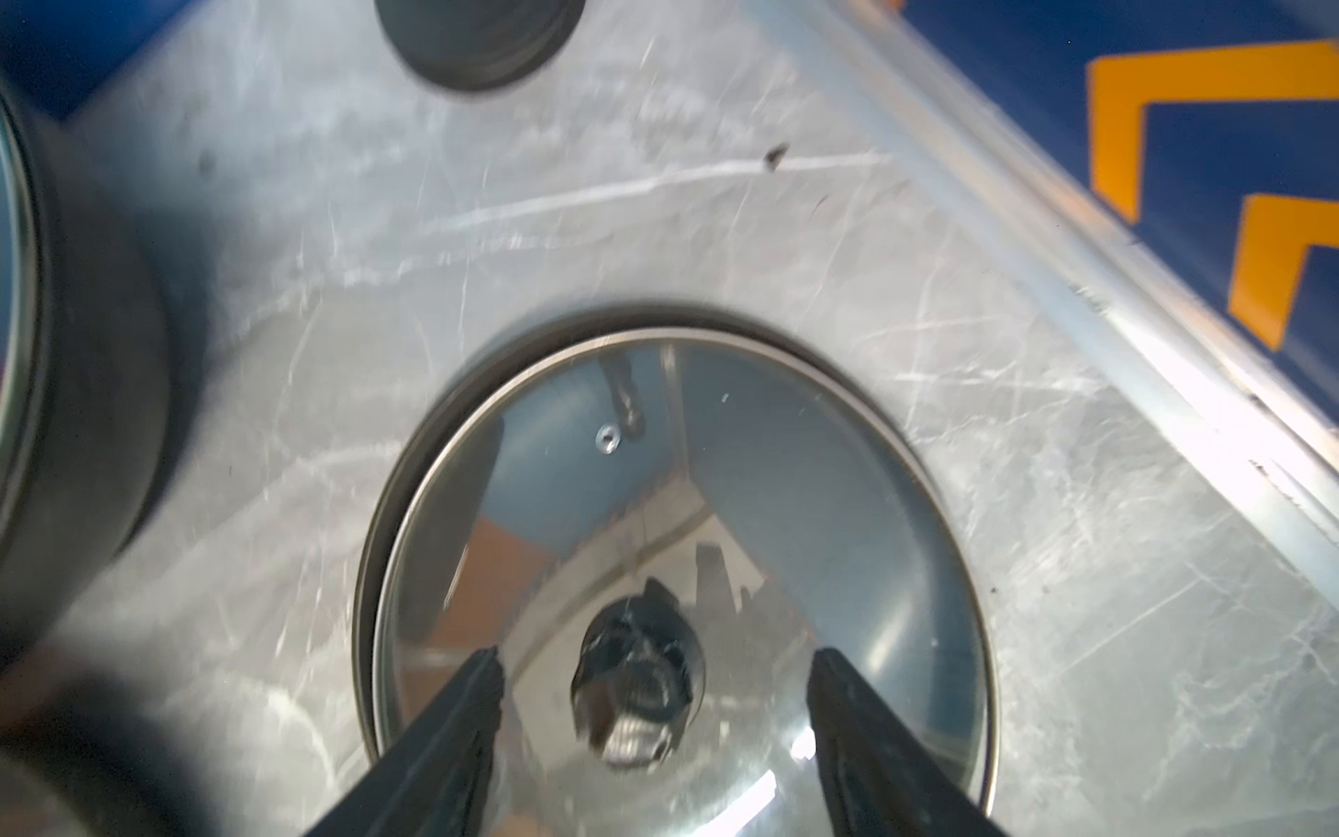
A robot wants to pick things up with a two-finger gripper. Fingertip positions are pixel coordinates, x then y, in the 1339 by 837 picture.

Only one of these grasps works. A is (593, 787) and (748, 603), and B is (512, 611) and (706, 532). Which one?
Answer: A

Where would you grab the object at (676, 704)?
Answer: [[560, 620], [721, 701]]

